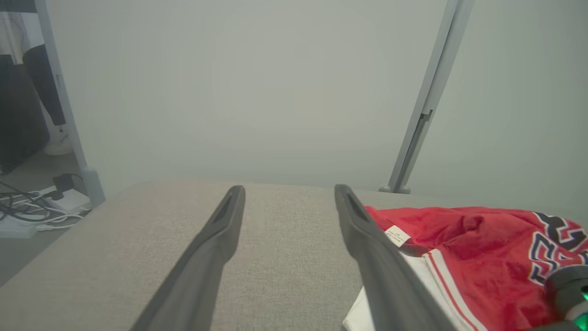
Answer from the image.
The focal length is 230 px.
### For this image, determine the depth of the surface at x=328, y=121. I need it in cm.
Its depth is about 66.0 centimeters.

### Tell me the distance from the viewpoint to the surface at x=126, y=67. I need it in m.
Roughly 0.558 meters from the viewpoint.

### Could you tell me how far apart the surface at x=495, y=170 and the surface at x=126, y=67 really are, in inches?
Roughly 46.6 inches in a straight line.

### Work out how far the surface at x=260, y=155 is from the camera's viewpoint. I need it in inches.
Close to 27.3 inches.

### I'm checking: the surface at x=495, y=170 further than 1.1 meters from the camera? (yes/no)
no

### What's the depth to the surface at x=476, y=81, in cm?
That's 63.1 centimeters.

